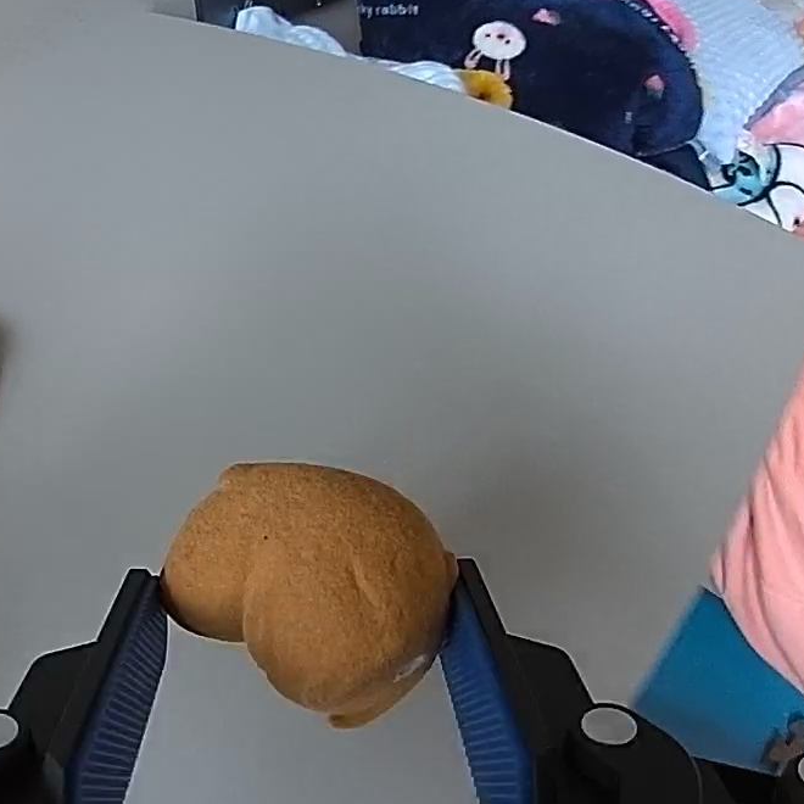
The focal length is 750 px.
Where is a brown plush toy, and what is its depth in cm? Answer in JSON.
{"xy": [312, 565], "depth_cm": 10.3}
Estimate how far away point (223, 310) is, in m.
0.267
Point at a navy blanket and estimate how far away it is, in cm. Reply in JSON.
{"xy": [590, 65], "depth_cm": 47.3}
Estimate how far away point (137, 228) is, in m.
0.307
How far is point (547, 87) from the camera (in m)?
0.484
